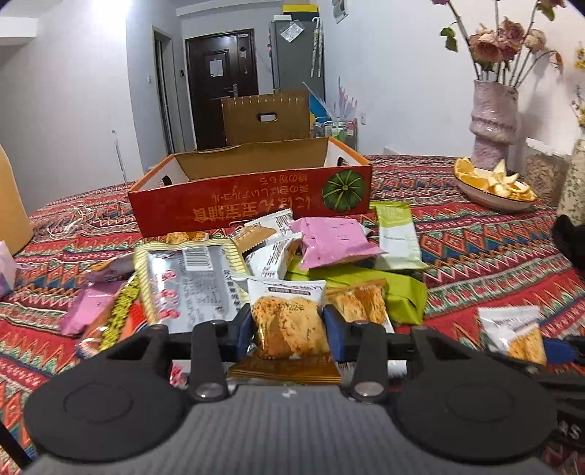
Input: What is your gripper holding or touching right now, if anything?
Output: A small white and orange-brown packet
Input: At what distance from the camera does point (263,30) appear? Tell me briefly.
Output: Close to 3543mm.
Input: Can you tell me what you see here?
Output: I see my black gripper at a pile of assorted wrappers on a red patterned tablecloth, with an open dark red box behind the pile, a vase of flowers and a bowl to the right, and a dark door in the background.
Input: I want to know how far point (65,249) is from the camera. Tell me briefly.
Output: Close to 329mm.
Input: Judge whether point (116,312) lies more than 77mm away from the camera.
Output: Yes.
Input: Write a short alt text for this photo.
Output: A black gripper holds a small packet over a pile of colourful wrappers, with an open red box behind them on a patterned cloth.
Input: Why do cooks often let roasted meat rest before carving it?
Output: Resting helps the meat hold on to its juices, so less runs out when it's cut.
Input: Which is more close to camera, the olive-green wrapper at (404,296) or the flat pink wrapper at (332,242)? Tell me briefly.
Output: The nearer one is the olive-green wrapper.
